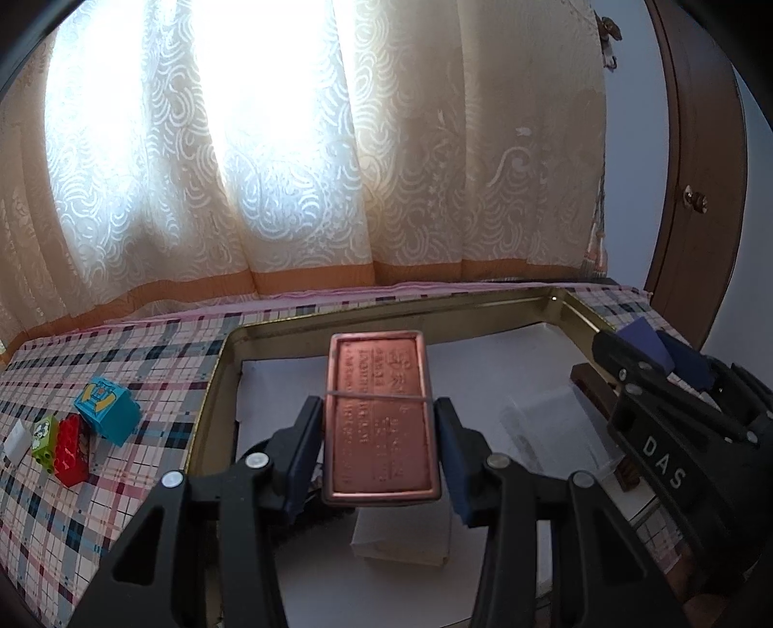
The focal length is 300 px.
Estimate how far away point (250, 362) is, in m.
0.21
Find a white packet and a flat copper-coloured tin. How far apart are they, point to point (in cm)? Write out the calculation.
White packet: at (400, 540), depth ≈ 9.8 cm
Flat copper-coloured tin: at (379, 415), depth ≈ 10.6 cm
Gap across the image ≈ 5.4 cm
Depth gap = 10.6 - 9.8 = 0.8 cm
Straight-line distance = √(gap across the image² + depth gap²) = √(5.4² + 0.8²) = 5.5 cm
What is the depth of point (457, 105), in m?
0.22
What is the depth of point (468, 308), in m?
0.23
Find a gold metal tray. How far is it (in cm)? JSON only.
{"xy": [386, 316], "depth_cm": 22.2}
